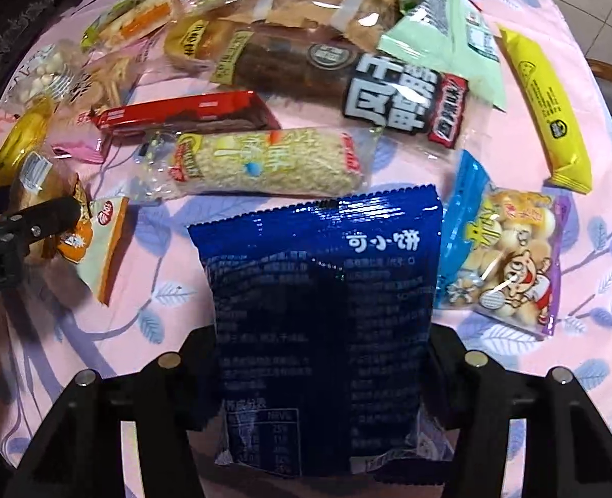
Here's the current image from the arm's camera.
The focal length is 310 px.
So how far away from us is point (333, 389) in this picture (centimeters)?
Measured from the camera, point (333, 389) is 8.5 cm away.
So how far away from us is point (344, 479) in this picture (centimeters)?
Measured from the camera, point (344, 479) is 10.9 cm away.
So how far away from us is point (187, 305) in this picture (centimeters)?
Measured from the camera, point (187, 305) is 14.1 cm away.
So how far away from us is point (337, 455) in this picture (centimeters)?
Measured from the camera, point (337, 455) is 7.8 cm away.
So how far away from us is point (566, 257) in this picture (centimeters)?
Measured from the camera, point (566, 257) is 11.9 cm away.
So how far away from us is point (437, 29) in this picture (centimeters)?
Measured from the camera, point (437, 29) is 13.1 cm away.
